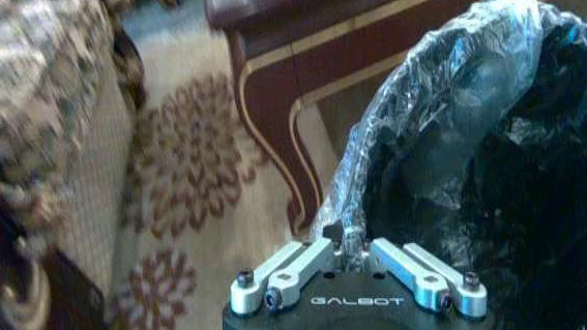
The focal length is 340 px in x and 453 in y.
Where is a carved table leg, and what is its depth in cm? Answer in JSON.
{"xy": [266, 90], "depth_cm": 64.2}
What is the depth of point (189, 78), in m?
1.405
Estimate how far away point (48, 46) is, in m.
0.701
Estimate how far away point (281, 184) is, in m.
0.995
